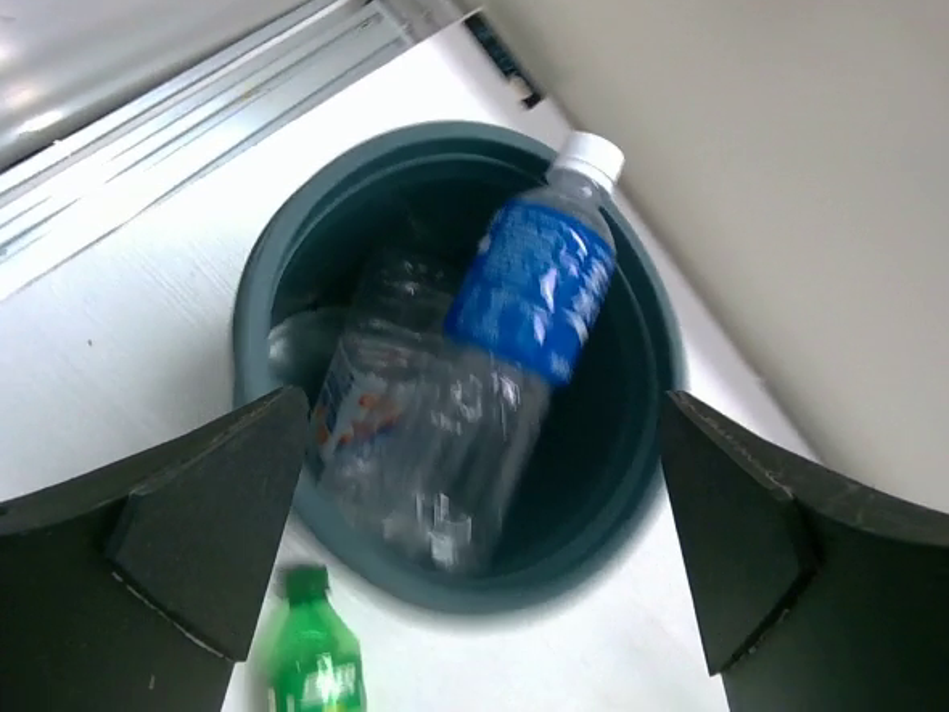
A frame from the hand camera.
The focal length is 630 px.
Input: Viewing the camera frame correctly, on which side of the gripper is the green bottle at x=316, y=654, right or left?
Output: left
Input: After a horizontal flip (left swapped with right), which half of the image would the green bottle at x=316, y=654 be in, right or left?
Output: right
